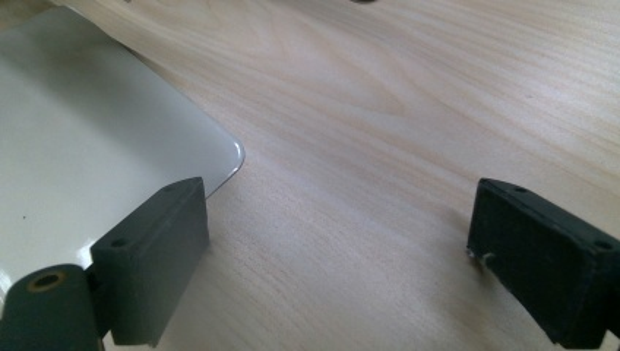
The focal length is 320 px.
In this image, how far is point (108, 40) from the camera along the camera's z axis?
14.7 cm

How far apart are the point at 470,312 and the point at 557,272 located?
0.036m

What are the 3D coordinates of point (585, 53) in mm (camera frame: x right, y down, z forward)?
(124, -55, 142)

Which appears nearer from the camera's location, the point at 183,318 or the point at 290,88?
the point at 183,318

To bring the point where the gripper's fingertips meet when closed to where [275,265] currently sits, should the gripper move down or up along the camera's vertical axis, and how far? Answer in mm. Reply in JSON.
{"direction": "down", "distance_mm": 21}

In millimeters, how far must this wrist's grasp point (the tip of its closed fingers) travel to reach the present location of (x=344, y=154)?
16

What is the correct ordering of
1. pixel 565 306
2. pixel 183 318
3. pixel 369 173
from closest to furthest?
pixel 565 306 < pixel 183 318 < pixel 369 173

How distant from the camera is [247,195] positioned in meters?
0.110

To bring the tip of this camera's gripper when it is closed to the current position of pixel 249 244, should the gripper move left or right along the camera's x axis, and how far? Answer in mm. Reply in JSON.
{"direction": "left", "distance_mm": 28}

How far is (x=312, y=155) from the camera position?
117 millimetres

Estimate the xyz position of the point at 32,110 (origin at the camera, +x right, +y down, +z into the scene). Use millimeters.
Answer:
(-102, -24, 117)

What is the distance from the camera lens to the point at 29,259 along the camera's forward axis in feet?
0.286

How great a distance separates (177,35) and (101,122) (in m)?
0.062

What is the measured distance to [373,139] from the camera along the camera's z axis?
0.395 ft

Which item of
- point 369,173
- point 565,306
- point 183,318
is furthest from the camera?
point 369,173

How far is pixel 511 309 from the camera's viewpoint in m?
0.092

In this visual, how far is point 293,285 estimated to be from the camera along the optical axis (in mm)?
96

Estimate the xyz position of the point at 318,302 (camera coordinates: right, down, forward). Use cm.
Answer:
(0.3, 3.7, 9.3)

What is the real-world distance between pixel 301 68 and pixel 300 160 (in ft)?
0.153

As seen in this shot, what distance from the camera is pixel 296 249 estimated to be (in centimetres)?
10.1

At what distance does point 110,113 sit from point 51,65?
5.4 centimetres

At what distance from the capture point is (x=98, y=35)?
14.8 cm

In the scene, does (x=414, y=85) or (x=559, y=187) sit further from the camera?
(x=414, y=85)

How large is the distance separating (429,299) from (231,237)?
2.49 inches

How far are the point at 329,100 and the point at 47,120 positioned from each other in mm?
103

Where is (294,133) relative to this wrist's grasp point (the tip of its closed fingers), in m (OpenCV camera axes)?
(-0.014, -0.022, 0.009)
